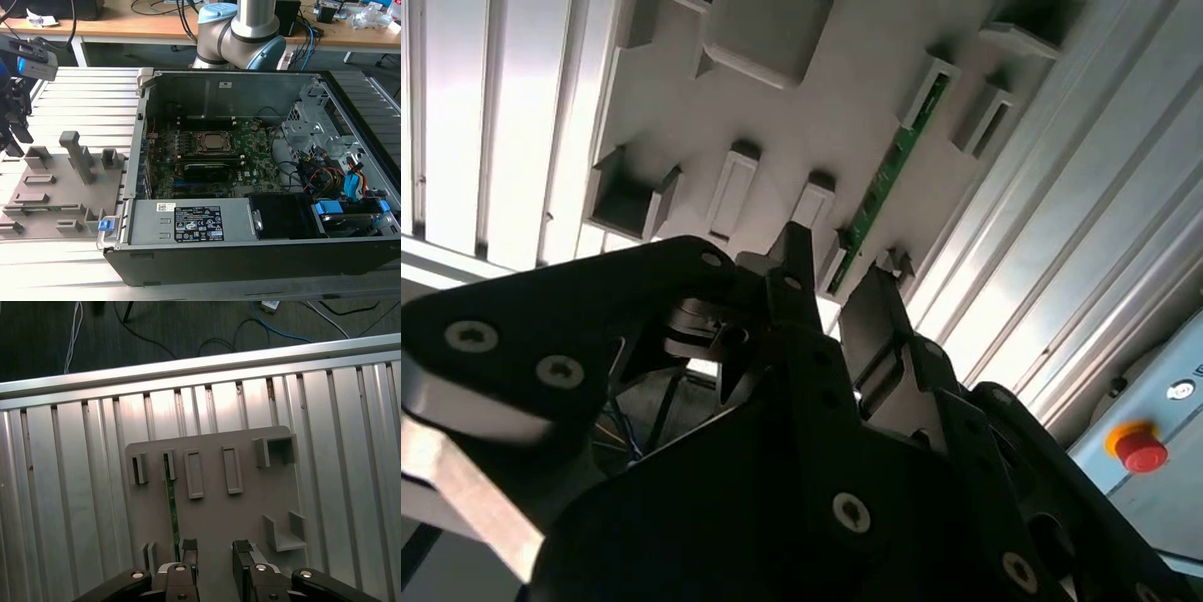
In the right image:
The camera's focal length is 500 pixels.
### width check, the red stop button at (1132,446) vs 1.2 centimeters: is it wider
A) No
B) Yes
B

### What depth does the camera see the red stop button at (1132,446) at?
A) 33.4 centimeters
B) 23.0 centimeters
A

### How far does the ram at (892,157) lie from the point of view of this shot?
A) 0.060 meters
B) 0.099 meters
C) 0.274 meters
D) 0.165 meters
C

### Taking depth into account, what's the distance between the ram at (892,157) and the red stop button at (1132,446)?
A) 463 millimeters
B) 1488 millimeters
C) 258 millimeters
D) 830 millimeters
C

